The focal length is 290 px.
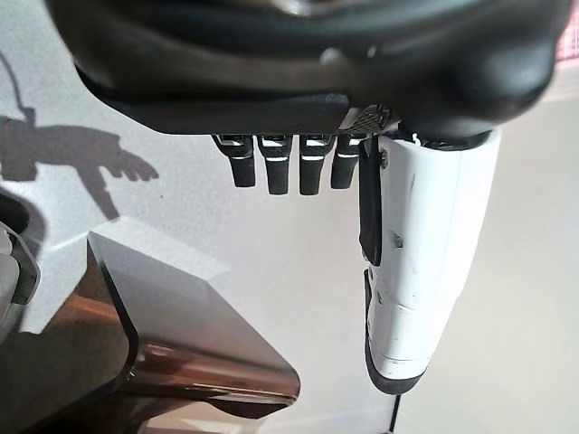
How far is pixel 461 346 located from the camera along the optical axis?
1.294 metres

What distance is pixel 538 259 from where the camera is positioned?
1.176 m

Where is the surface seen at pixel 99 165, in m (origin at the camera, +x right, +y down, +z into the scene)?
(-0.335, -0.082, 0.496)

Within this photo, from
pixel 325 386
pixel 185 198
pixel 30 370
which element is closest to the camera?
pixel 30 370

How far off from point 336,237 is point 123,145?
2.470ft

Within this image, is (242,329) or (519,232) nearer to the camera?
(242,329)

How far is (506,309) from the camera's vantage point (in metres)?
1.209

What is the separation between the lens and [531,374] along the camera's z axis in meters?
1.155

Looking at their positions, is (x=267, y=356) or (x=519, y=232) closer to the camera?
(x=267, y=356)

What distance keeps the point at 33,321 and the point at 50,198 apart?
19.1 centimetres

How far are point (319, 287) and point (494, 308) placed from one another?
31.01 inches

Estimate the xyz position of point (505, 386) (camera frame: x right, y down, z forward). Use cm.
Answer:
(85.3, 71.2, 120.3)

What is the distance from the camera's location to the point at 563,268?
1135 mm

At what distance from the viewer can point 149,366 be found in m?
0.257

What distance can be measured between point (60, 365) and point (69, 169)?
32.0cm

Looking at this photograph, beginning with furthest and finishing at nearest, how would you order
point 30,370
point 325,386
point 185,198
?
point 325,386 → point 185,198 → point 30,370

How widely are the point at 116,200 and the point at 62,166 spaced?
0.300 feet

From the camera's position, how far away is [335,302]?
1117 mm

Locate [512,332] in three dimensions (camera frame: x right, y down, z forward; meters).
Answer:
(0.873, 0.484, 1.193)

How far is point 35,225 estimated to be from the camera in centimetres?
44.3

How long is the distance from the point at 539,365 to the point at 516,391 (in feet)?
0.471

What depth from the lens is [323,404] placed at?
1.124 meters

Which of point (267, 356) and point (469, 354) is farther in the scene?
point (469, 354)
